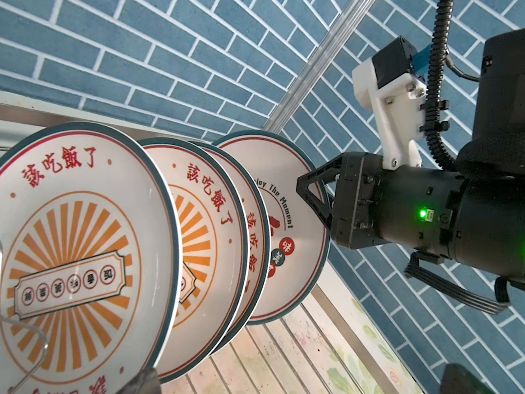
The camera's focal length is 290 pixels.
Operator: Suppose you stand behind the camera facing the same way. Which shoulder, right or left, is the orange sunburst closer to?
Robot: left
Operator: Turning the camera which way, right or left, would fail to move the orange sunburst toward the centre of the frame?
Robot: right
